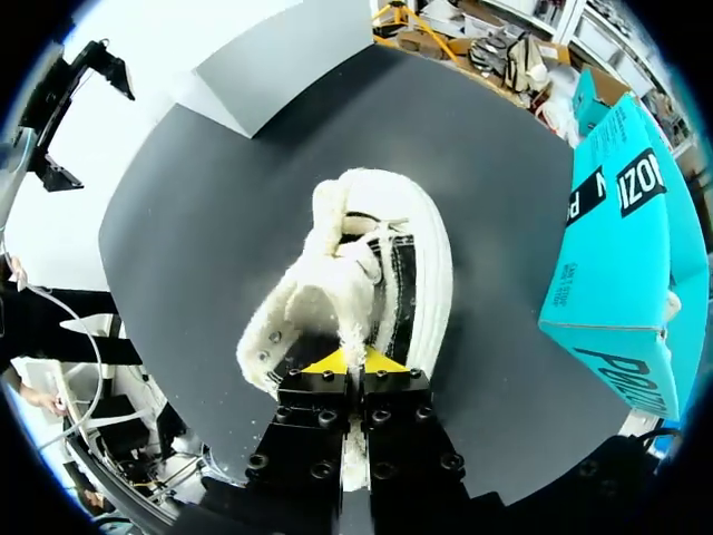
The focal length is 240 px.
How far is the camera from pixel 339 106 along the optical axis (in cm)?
25.9

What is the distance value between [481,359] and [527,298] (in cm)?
8.0

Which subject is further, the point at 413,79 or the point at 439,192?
the point at 413,79

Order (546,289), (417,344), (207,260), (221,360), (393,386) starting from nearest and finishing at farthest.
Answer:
(393,386) < (417,344) < (546,289) < (221,360) < (207,260)

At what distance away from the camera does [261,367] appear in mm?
128

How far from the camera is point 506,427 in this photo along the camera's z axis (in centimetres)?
17.4

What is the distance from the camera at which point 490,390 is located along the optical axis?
18.6 centimetres

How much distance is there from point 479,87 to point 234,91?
1.111 feet

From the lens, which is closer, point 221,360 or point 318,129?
point 221,360

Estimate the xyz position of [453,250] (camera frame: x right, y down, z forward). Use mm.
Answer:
(93, -14, 214)

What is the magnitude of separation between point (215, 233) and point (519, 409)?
410mm

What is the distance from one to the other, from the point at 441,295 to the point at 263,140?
28.5 cm

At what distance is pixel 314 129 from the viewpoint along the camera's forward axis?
0.256 m

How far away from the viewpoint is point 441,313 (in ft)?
0.437

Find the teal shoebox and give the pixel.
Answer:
(623, 244)

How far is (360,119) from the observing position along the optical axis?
25.1 centimetres

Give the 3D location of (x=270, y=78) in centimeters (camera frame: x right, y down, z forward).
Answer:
(-11.1, -23.7, 21.4)

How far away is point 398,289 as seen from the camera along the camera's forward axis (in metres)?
0.136

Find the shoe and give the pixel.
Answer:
(418, 268)
